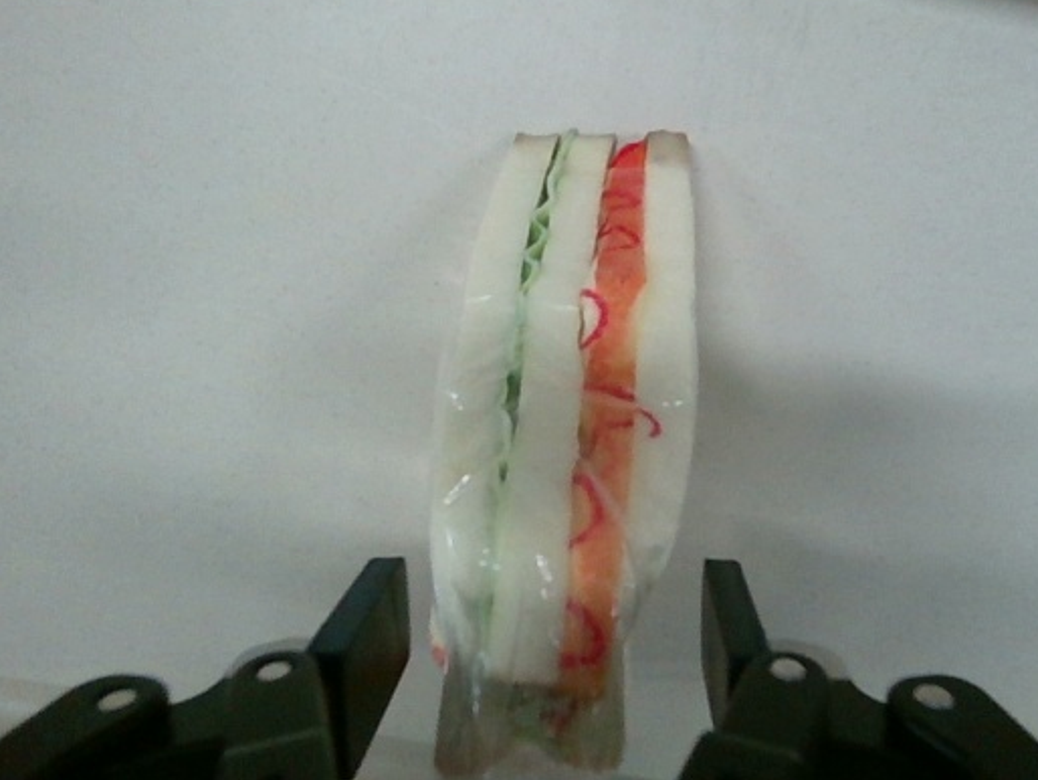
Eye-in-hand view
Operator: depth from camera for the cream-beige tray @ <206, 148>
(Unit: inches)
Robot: About 8.1 in from the camera.
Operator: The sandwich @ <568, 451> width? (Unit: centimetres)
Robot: About 5.0 cm across.
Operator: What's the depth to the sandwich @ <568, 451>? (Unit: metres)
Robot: Depth: 0.147 m.
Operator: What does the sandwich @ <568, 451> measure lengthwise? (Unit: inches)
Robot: I'd put the sandwich @ <568, 451> at 5.4 in.
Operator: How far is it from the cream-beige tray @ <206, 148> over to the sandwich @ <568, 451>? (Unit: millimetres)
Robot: approx 135 mm
